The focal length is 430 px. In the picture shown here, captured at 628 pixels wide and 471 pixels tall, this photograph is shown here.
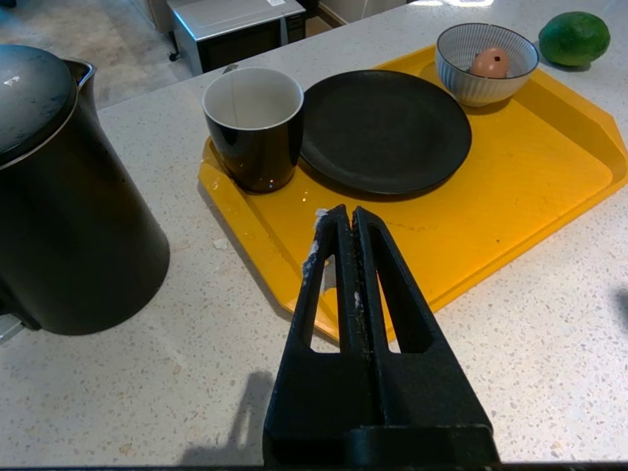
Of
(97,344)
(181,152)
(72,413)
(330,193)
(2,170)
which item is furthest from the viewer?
(181,152)

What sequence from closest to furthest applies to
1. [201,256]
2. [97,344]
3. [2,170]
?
1. [2,170]
2. [97,344]
3. [201,256]

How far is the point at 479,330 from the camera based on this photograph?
0.36 metres

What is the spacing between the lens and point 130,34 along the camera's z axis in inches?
85.28

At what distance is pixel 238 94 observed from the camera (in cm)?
41.4

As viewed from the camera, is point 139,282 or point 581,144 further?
point 581,144

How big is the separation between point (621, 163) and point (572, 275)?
16.2 centimetres

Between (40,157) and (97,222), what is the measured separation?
0.216 feet

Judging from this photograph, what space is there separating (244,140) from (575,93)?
0.40 m

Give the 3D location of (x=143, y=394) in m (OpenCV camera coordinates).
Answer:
(-0.132, 0.123, 0.326)

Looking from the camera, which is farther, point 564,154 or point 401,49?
point 401,49

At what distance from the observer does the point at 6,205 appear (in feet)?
0.77

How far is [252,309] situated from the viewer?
0.37 metres

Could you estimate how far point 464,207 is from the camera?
1.436ft

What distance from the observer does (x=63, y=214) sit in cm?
26.2

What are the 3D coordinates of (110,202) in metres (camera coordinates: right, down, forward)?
(-0.141, -0.023, 0.295)

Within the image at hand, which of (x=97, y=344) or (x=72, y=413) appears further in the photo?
(x=97, y=344)

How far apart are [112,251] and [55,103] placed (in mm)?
112

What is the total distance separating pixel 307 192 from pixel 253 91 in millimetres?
113

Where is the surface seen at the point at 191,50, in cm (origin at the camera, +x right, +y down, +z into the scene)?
(-51.0, -77.2, 178.1)

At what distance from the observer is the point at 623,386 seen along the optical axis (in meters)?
0.34

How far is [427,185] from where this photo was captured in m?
0.43

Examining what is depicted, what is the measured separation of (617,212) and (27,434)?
1.853ft
